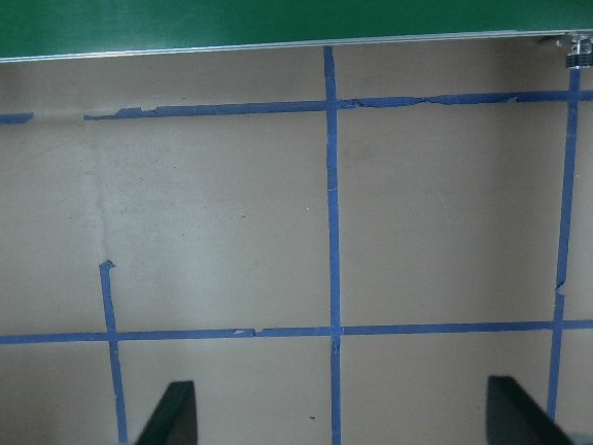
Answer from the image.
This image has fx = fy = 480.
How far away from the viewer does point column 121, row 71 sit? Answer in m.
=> 0.476
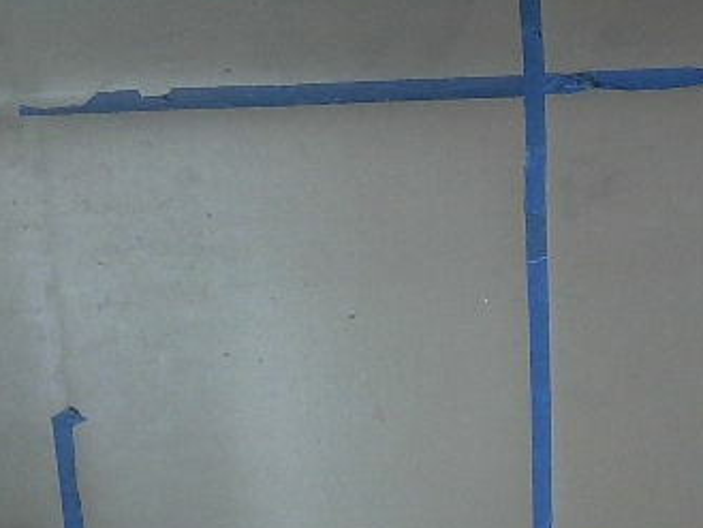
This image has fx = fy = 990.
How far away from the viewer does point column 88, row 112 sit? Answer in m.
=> 0.509
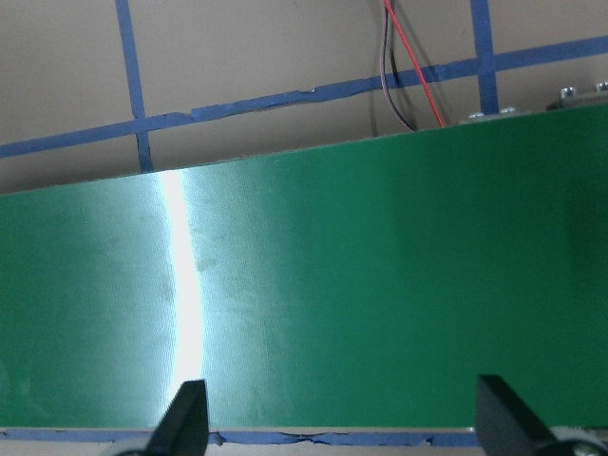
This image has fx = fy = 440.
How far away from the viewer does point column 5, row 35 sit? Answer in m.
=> 0.341
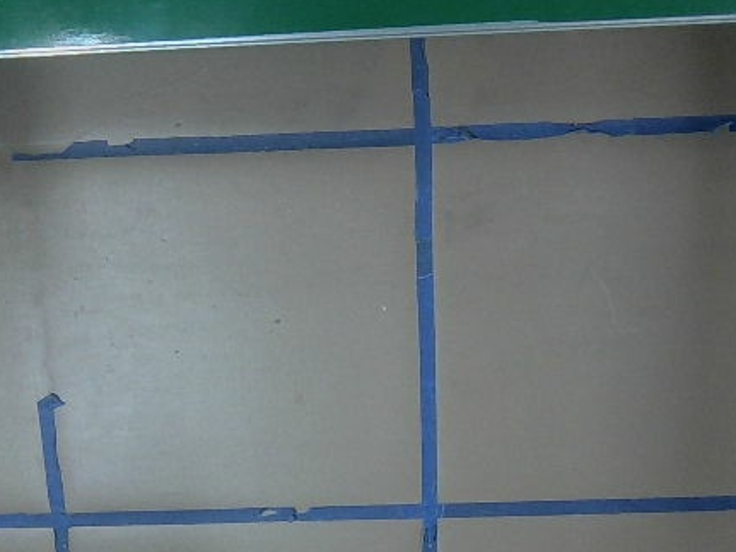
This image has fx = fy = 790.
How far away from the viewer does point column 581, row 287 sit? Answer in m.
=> 0.490
